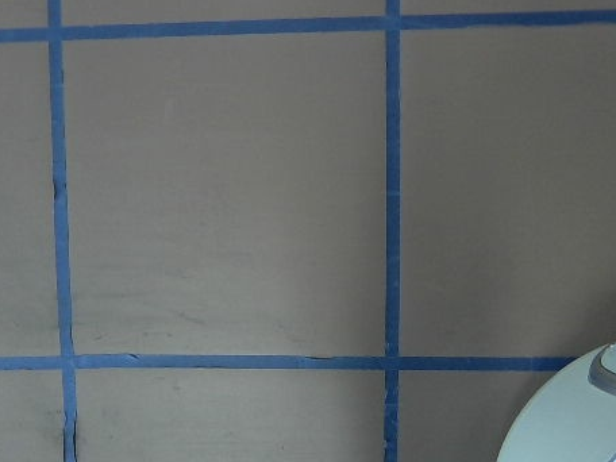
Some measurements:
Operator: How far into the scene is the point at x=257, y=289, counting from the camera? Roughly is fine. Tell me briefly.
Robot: 45 cm from the camera.
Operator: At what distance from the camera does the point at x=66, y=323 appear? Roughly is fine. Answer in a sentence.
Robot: It's 46 cm away.
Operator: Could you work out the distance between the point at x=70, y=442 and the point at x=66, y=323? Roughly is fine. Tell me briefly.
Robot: Around 9 cm, point to point.
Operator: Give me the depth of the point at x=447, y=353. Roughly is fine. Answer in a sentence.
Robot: The camera is 45 cm from the point at x=447, y=353.
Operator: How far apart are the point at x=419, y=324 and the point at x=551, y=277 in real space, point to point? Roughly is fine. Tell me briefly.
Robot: 10 cm
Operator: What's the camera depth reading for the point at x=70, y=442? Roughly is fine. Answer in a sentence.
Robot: The point at x=70, y=442 sits about 46 cm away.
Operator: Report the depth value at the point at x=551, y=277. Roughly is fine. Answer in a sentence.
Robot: Its depth is about 44 cm.
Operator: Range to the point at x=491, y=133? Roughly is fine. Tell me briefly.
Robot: Approximately 44 cm.
